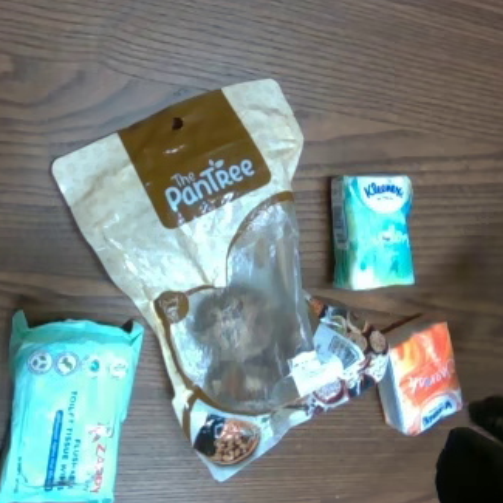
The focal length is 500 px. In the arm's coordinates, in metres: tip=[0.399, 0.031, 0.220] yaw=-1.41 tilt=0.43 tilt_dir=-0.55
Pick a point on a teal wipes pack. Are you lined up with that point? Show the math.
Teal wipes pack: pixel (75, 356)
Where the gripper would land: (92, 277)
Error right in the picture ≈ -0.013 m
Error up in the picture ≈ -0.042 m
Picture right, in the arm's axes = (cos(yaw), sin(yaw)) = (cos(-1.41), sin(-1.41)) = (0.160, -0.987)
Picture up, in the arm's axes = (-sin(yaw), cos(yaw)) = (0.987, 0.160)
Move = error right × picture right + error up × picture up = -0.013 × (0.160, -0.987) + (-0.042) × (0.987, 0.160) = (-0.044, 0.006) m
New position = tip + move = (0.399, 0.031) + (-0.044, 0.006) = (0.355, 0.037) m
Distance to move = √((-0.044)² + 0.006²) = 0.044 m
Lined up (within 0.02 m)? 0.044 ≥ 0.02, so no
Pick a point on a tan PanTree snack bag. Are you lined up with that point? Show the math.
Tan PanTree snack bag: pixel (177, 192)
Where the gripper would land: (92, 277)
Error right in the picture ≈ 0.045 m
Error up in the picture ≈ 0.052 m
Picture right, in the arm's axes = (cos(yaw), sin(yaw)) = (cos(-1.41), sin(-1.41)) = (0.160, -0.987)
Picture up, in the arm's axes = (-sin(yaw), cos(yaw)) = (0.987, 0.160)
Move = error right × picture right + error up × picture up = 0.045 × (0.160, -0.987) + 0.052 × (0.987, 0.160) = (0.059, -0.036) m
New position = tip + move = (0.399, 0.031) + (0.059, -0.036) = (0.458, -0.005) m
Distance to move = √(0.059² + (-0.036)²) = 0.069 m
Lined up (within 0.02 m)? 0.069 ≥ 0.02, so no
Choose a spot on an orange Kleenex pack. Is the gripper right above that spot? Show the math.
Orange Kleenex pack: pixel (418, 386)
Where the gripper would land: (92, 277)
Error right in the picture ≈ 0.222 m
Error up in the picture ≈ -0.081 m
Picture right, in the arm's axes = (cos(yaw), sin(yaw)) = (cos(-1.41), sin(-1.41)) = (0.160, -0.987)
Picture up, in the arm's axes = (-sin(yaw), cos(yaw)) = (0.987, 0.160)
Move = error right × picture right + error up × picture up = 0.222 × (0.160, -0.987) + (-0.081) × (0.987, 0.160) = (-0.044, -0.232) m
New position = tip + move = (0.399, 0.031) + (-0.044, -0.232) = (0.355, -0.201) m
Distance to move = √((-0.044)² + (-0.232)²) = 0.236 m
Lined up (within 0.02 m)? 0.236 ≥ 0.02, so no
